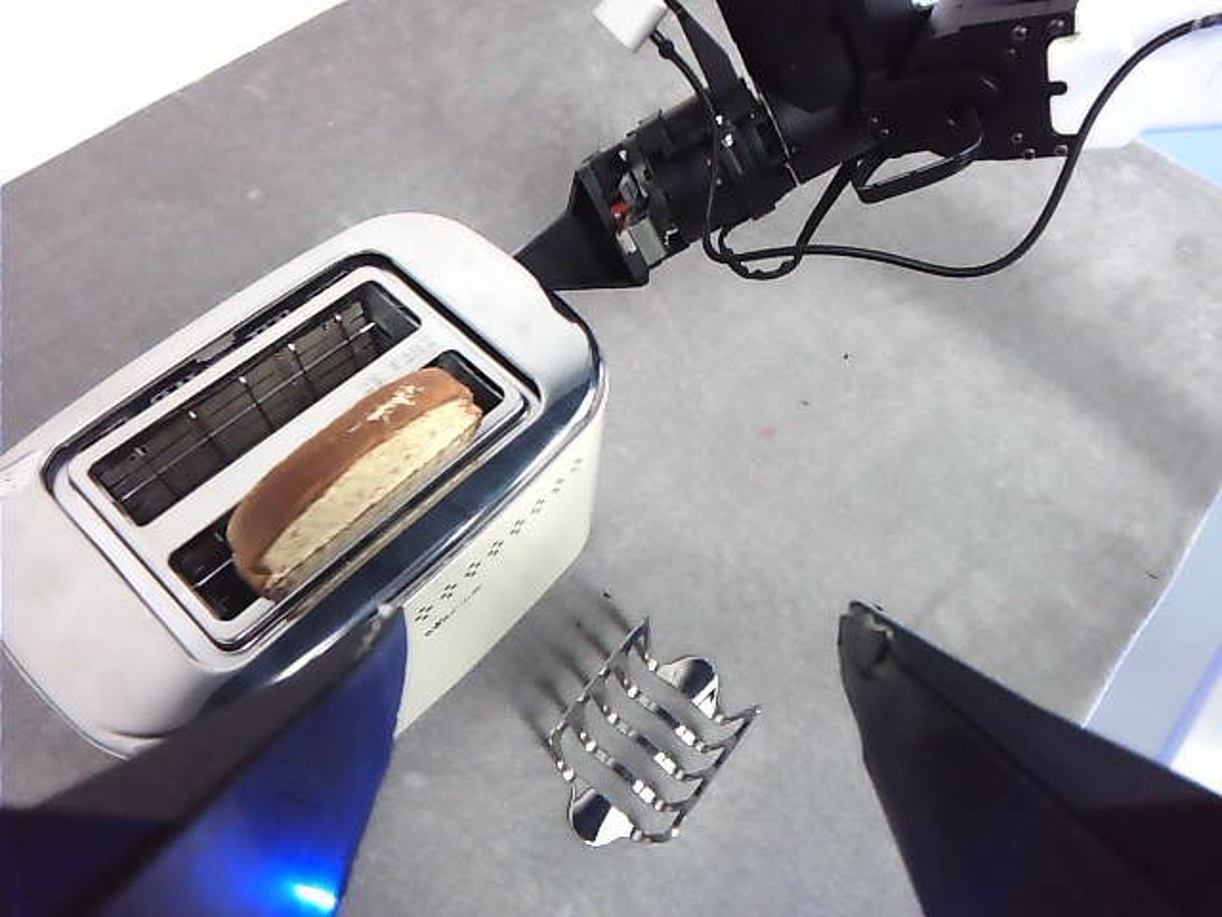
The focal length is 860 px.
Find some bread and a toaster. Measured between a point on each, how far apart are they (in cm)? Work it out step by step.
Bread: pixel (379, 449), depth ~ 29.8 cm
Toaster: pixel (138, 631), depth ~ 31.2 cm
Difference in the image plane ~ 11.0 cm
Depth difference = 31.2 - 29.8 = 1.4 cm
Total distance = sqrt(difference in the image plane**2 + depth difference**2) = sqrt(11.0**2 + 1.4**2) = 11.1 cm
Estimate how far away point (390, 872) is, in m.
0.440
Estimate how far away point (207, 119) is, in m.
0.674
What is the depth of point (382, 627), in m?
0.121
